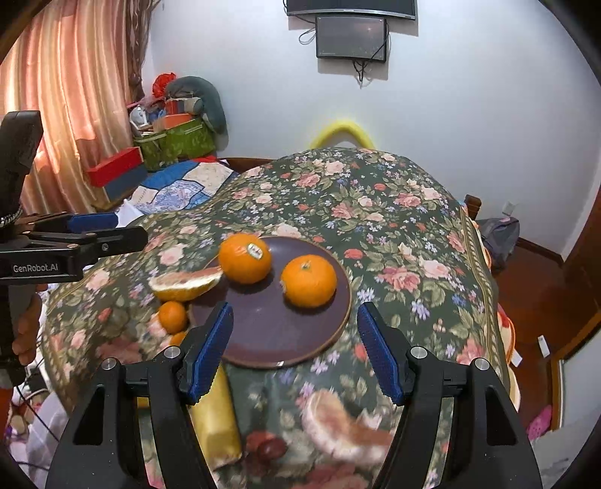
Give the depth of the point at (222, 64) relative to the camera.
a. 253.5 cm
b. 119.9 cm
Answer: b.
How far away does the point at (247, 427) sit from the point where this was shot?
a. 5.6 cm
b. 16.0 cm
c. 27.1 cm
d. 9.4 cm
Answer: b.
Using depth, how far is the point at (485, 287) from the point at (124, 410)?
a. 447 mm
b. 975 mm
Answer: a.
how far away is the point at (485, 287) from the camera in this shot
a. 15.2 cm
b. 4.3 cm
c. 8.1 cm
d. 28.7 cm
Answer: d.
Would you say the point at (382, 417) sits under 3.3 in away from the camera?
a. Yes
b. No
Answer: b.
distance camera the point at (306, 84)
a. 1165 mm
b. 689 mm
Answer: a.
